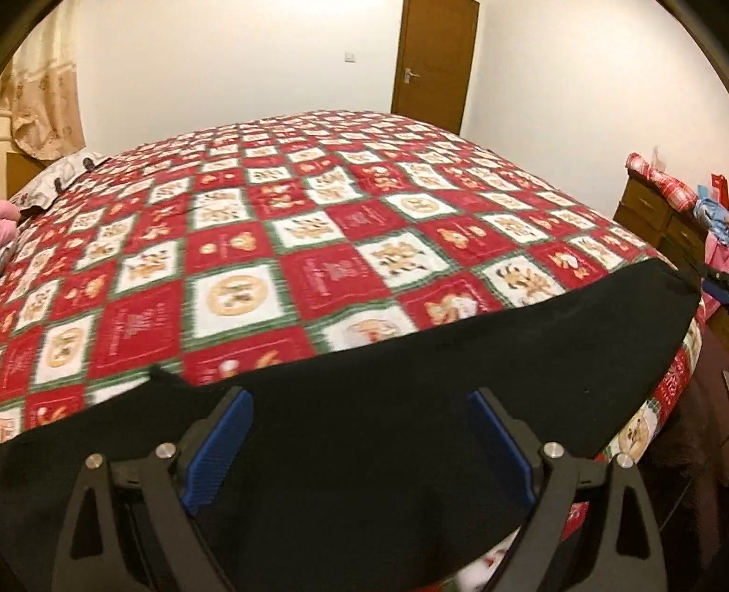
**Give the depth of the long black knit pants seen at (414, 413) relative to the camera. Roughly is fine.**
159 mm

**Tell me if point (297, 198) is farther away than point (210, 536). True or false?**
True

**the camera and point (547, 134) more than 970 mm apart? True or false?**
True

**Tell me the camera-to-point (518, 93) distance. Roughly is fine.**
1816 mm

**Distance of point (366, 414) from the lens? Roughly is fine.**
155 mm

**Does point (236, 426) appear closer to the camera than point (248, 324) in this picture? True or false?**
True

